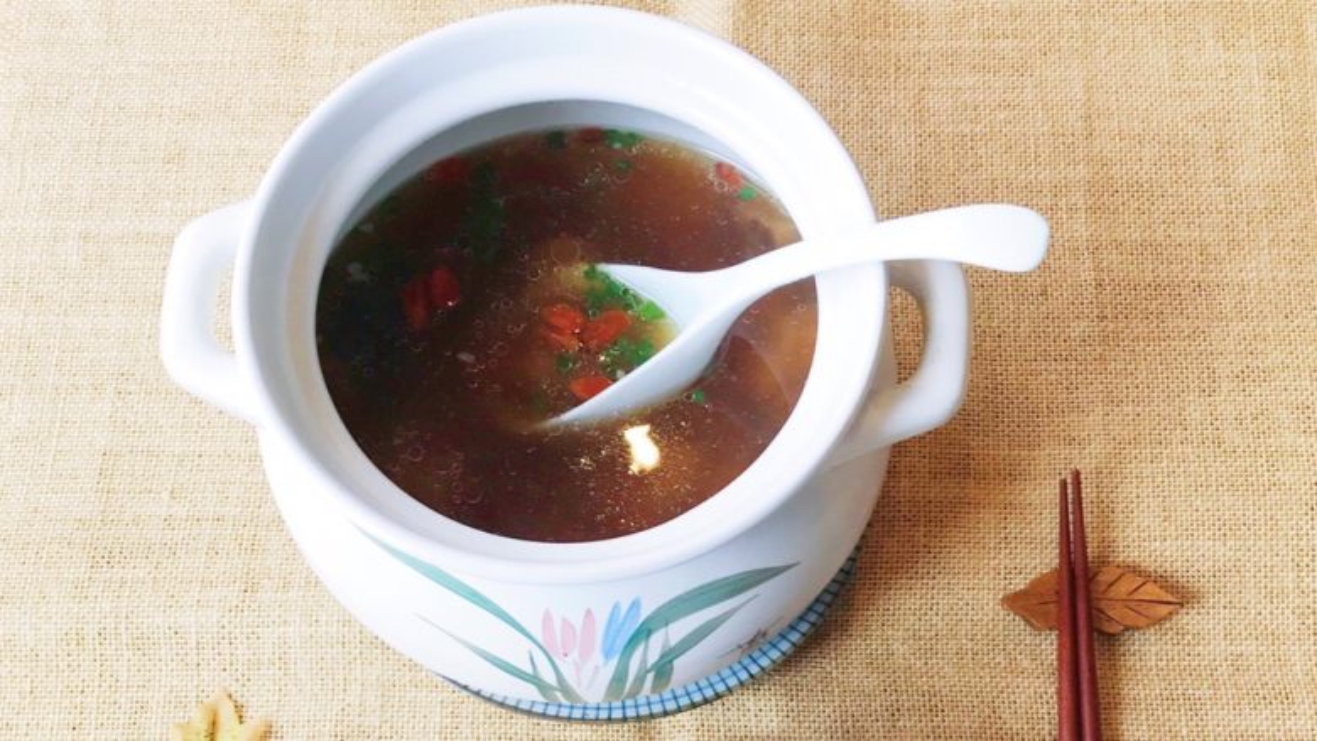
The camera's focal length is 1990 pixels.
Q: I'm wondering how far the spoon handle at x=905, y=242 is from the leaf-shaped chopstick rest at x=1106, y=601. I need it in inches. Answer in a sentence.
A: The distance of the leaf-shaped chopstick rest at x=1106, y=601 from the spoon handle at x=905, y=242 is about 7.5 inches.
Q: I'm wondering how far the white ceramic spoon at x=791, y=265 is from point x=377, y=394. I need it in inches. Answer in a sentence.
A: The distance of point x=377, y=394 from the white ceramic spoon at x=791, y=265 is about 4.6 inches.
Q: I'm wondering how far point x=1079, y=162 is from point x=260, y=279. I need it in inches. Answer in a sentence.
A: The distance of point x=260, y=279 from point x=1079, y=162 is about 12.3 inches.
